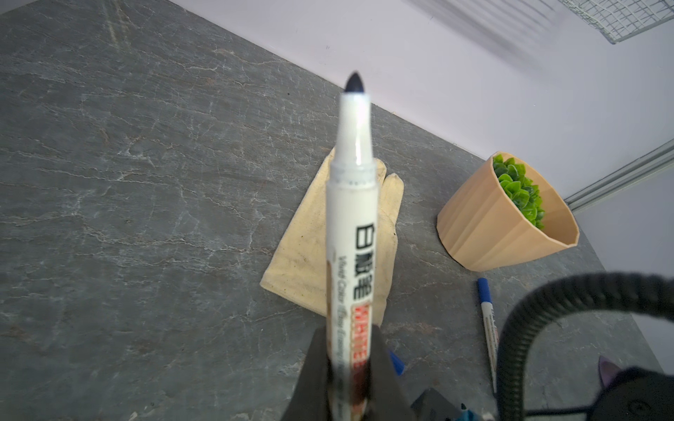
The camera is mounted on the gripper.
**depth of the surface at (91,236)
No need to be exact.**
20 centimetres.

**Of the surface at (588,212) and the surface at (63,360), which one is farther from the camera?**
The surface at (588,212).

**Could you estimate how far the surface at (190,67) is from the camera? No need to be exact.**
35 centimetres.

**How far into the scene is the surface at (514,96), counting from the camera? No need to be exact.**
51 centimetres.

